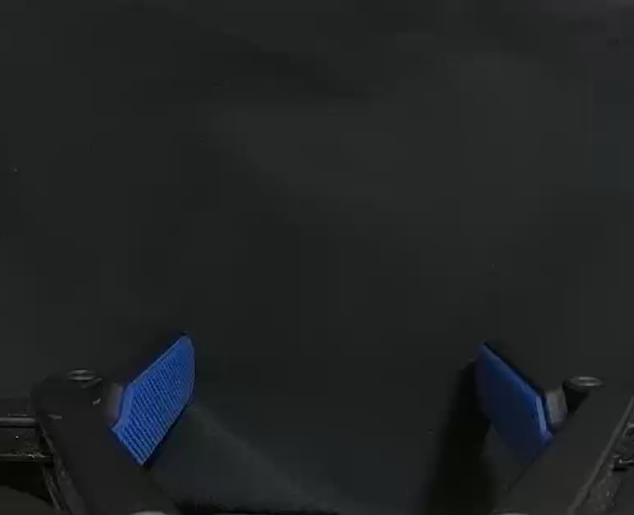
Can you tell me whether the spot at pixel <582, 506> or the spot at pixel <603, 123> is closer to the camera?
The spot at pixel <582, 506>, it seems.
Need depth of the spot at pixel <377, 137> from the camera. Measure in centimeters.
The camera is 19.8 cm from the spot at pixel <377, 137>.
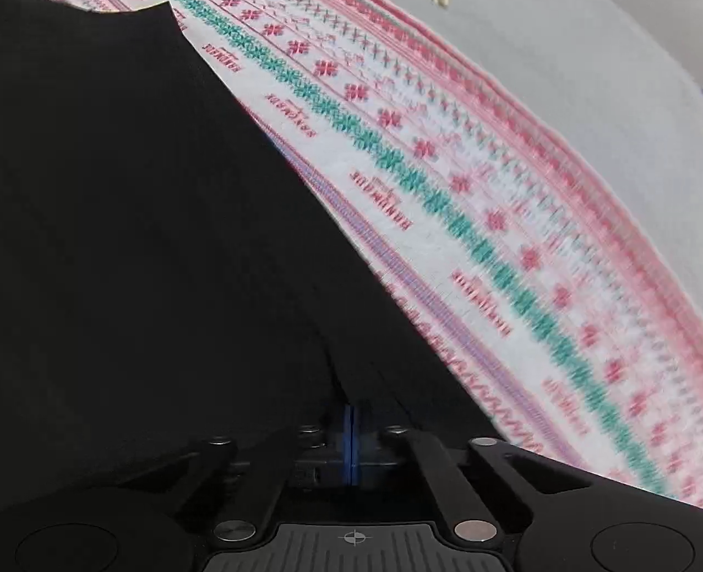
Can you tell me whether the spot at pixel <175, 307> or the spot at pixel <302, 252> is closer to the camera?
The spot at pixel <175, 307>, it seems.
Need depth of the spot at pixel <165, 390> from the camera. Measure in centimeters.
The camera is 12.4 cm from the spot at pixel <165, 390>.
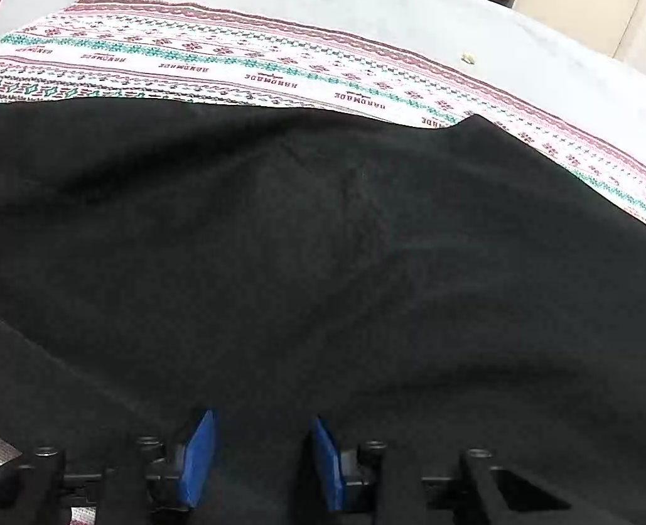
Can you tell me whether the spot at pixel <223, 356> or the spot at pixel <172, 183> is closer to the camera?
The spot at pixel <223, 356>, it seems.
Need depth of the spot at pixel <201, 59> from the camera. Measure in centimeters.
The camera is 33.2 cm from the spot at pixel <201, 59>.
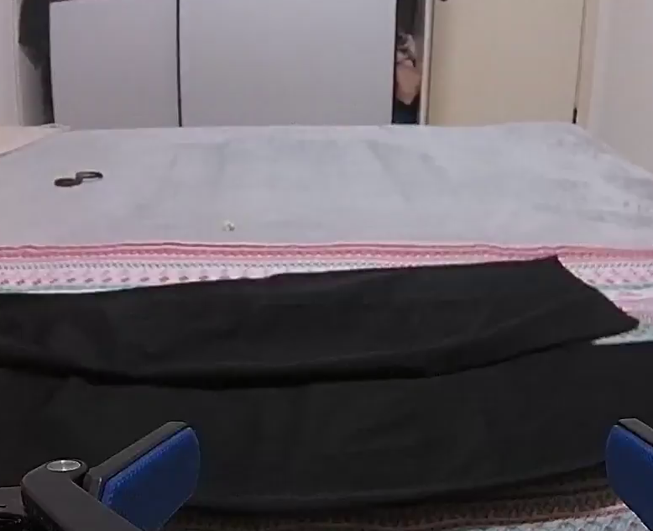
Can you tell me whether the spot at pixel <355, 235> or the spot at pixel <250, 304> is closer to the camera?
The spot at pixel <250, 304>, it seems.
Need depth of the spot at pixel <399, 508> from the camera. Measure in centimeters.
The camera is 41.7 cm from the spot at pixel <399, 508>.
